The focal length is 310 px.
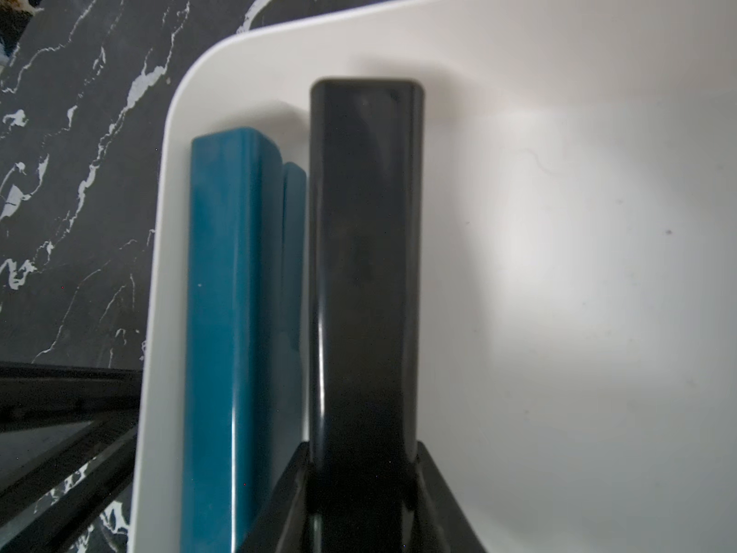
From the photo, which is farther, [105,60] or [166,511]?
[105,60]

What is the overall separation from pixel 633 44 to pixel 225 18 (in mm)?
164

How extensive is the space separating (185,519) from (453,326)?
0.10 meters

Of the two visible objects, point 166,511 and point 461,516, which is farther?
point 166,511

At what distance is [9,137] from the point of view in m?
0.19

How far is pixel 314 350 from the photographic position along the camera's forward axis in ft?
0.23

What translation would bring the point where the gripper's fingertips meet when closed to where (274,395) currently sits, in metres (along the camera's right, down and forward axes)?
(-0.029, -0.017, 0.001)

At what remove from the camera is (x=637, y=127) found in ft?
0.31

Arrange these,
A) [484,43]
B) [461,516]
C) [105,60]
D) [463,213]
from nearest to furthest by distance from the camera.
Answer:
[461,516], [484,43], [463,213], [105,60]

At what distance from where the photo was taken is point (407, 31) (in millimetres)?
85

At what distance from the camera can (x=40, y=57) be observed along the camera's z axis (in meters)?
0.19

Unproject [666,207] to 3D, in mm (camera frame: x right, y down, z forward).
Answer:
(88, -19, 92)

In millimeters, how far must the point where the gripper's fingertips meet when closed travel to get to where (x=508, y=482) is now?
46

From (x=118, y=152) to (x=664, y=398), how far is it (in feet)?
0.81

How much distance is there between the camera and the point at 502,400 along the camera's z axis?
10.1 cm

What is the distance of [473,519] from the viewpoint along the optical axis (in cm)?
10.0

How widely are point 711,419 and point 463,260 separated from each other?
0.255 ft

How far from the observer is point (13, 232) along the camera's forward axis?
0.588ft

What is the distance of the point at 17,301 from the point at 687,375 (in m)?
0.30

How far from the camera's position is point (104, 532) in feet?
0.46

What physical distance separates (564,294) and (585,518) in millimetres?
63

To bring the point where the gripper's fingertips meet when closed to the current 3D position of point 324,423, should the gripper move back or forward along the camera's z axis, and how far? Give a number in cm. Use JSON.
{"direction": "back", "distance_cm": 2.4}

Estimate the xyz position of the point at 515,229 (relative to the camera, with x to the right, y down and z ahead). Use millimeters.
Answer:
(49, -14, 103)

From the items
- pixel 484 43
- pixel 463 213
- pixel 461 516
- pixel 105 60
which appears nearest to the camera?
pixel 461 516

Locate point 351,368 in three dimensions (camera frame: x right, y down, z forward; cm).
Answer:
(-0.4, 2.0, 7.1)

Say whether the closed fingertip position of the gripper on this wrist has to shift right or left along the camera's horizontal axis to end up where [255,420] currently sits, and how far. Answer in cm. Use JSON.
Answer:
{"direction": "left", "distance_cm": 3.3}
